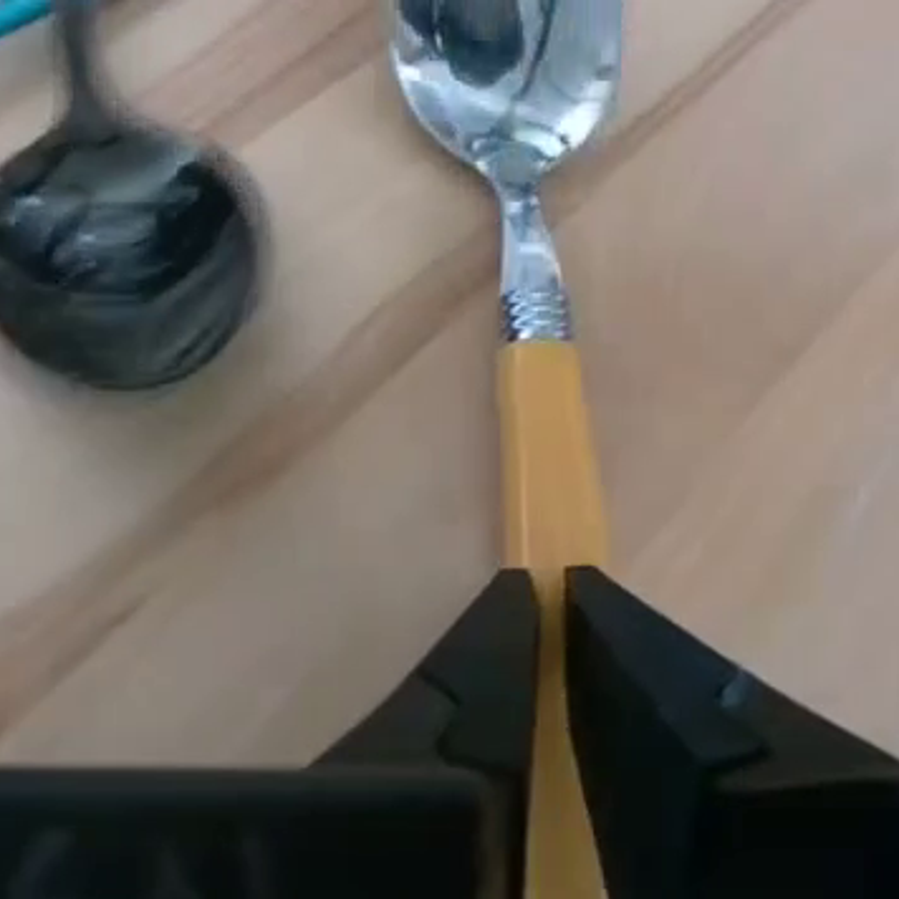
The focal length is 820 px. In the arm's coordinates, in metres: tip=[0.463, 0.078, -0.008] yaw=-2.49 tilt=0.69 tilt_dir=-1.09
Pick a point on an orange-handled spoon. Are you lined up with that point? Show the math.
Orange-handled spoon: at (534, 380)
Going straight down, the gripper lands at: (541, 597)
Error right in the picture ≈ -0.003 m
Error up in the picture ≈ 0.026 m
Picture right, in the arm's axes = (cos(yaw), sin(yaw)) = (cos(-2.49), sin(-2.49)) = (-0.795, -0.606)
Picture up, in the arm's axes = (-sin(yaw), cos(yaw)) = (0.606, -0.795)
Move = error right × picture right + error up × picture up = -0.003 × (-0.795, -0.606) + 0.026 × (0.606, -0.795) = (0.018, -0.019) m
Goal = tip + move = (0.463, 0.078) + (0.018, -0.019) = (0.481, 0.059) m
Length of the move = √(0.018² + (-0.019)²) = 0.026 m
Lined up (within 0.02 m)? 0.026 ≥ 0.02, so no
